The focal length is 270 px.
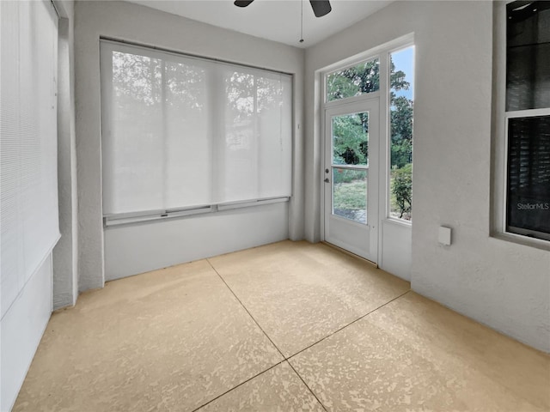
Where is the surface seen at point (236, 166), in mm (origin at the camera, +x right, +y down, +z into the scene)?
(-477, -487, 3350)

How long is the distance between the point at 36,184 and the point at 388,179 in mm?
2944

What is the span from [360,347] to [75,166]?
8.91ft

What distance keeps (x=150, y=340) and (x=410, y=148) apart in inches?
109

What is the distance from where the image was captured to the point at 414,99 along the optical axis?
2.38 metres

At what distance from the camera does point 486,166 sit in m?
1.94

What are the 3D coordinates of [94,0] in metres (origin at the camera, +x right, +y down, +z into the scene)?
(-1.61, -1.83, 2.39)

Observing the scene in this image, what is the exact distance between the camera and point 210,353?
1.73m

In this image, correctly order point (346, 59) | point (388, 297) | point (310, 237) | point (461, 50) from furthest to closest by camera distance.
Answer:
point (310, 237)
point (346, 59)
point (388, 297)
point (461, 50)

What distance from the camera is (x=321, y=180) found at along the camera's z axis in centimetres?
379

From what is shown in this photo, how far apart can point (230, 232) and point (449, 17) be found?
298 cm

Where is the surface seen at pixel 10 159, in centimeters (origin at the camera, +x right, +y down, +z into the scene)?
(-123, -22, 125)

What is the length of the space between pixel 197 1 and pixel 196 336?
294 cm

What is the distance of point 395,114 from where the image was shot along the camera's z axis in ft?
9.01

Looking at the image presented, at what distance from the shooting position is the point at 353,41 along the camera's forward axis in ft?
9.78

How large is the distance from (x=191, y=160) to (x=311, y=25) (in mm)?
2018

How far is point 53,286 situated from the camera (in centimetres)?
219

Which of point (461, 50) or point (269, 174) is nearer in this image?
point (461, 50)

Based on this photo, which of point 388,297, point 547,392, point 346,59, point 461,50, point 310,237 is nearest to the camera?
point 547,392

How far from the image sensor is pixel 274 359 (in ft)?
5.49

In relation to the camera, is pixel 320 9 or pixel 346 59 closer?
pixel 320 9

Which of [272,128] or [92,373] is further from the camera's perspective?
[272,128]

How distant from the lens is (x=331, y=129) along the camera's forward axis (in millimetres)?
3559
